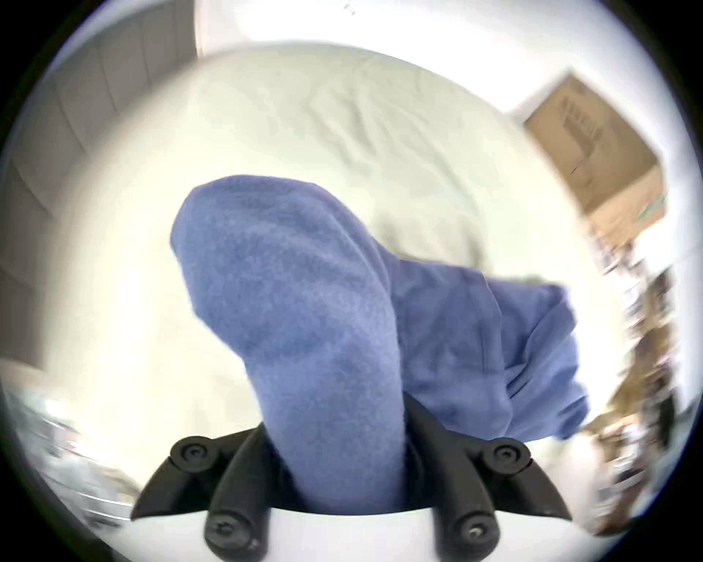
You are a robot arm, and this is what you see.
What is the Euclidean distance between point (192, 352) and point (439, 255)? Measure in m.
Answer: 0.268
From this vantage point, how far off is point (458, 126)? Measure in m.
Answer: 0.317
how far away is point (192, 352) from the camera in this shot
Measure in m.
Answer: 0.157
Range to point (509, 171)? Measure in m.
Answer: 0.293
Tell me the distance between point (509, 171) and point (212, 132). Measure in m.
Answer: 0.540
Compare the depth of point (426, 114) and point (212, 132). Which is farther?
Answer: point (426, 114)
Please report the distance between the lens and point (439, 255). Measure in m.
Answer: 0.201
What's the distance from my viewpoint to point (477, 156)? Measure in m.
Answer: 0.284
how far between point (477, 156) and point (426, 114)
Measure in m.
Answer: 0.136
